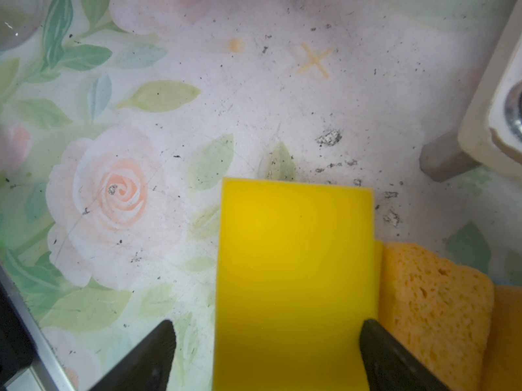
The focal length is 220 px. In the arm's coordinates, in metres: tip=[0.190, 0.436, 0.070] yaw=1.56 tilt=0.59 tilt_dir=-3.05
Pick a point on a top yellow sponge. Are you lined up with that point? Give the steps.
Top yellow sponge: at (297, 299)
Going straight down, the gripper lands at: (265, 331)
Offset right in the picture ≈ 0.013 m
Offset up in the picture ≈ 0.012 m
Picture right, in the arm's axes = (cos(yaw), sin(yaw)) = (cos(1.56), sin(1.56)) = (0.011, 1.000)
Picture up, in the arm's axes = (-sin(yaw), cos(yaw)) = (-1.000, 0.011)
Move = offset right · picture right + offset up · picture up = 0.013 · (0.011, 1.000) + 0.012 · (-1.000, 0.011) = (-0.012, 0.013) m
Goal = tip + move = (0.190, 0.436) + (-0.012, 0.013) = (0.178, 0.449) m
Length of the move = √((-0.012)² + 0.013²) = 0.018 m
Lined up (within 0.02 m)? 0.018 < 0.02, so yes
